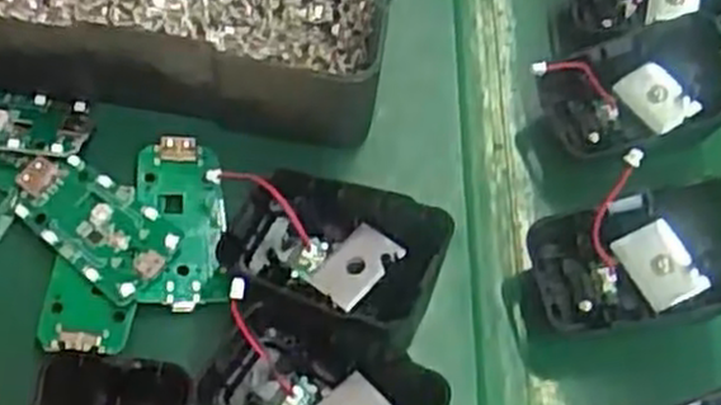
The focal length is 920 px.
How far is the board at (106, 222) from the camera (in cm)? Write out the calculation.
Opposite edges: (25, 162), (159, 278)
Real size ≈ 6.0 cm
Size in pixels = √((159 − 25)² + (278 − 162)²) = 177 px
Depth = focal length × real size / size in pixels = 920 × 6.0 / 177 = 31.2 cm
